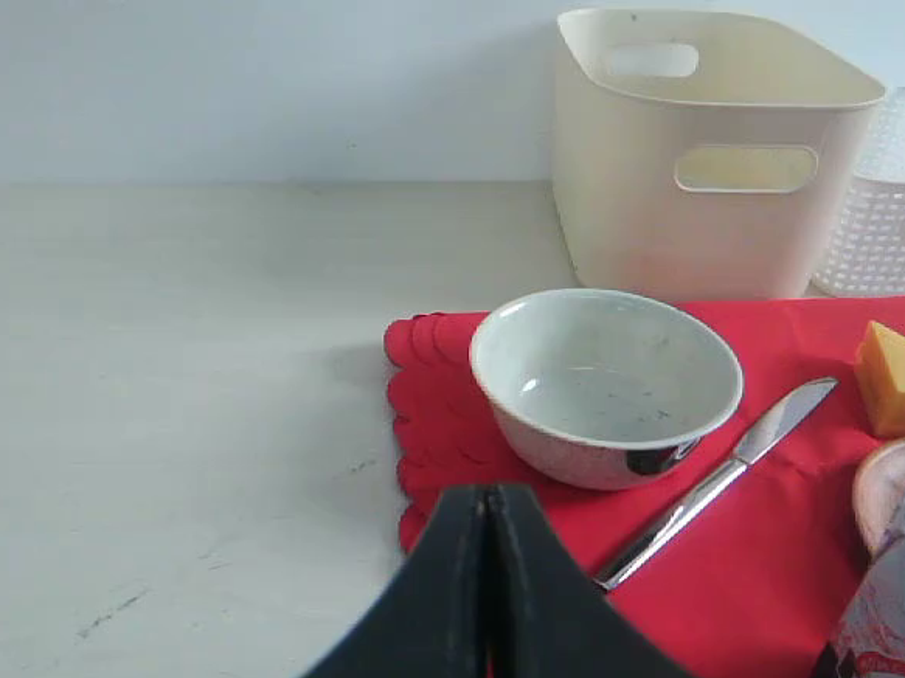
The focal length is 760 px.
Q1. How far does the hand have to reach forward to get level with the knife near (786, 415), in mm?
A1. Roughly 248 millimeters.

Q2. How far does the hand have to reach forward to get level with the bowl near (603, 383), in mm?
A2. Roughly 270 millimeters.

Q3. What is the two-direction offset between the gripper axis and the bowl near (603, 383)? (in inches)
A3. Move the gripper 2.5 inches right and 3.7 inches down.

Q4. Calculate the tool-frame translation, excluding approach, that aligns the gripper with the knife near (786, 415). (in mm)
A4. It's 153 millimeters right and 100 millimeters down.

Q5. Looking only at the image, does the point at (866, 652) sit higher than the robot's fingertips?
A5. No.

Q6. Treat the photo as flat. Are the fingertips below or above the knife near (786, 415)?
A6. In the photo, the fingertips are below the knife near (786, 415).

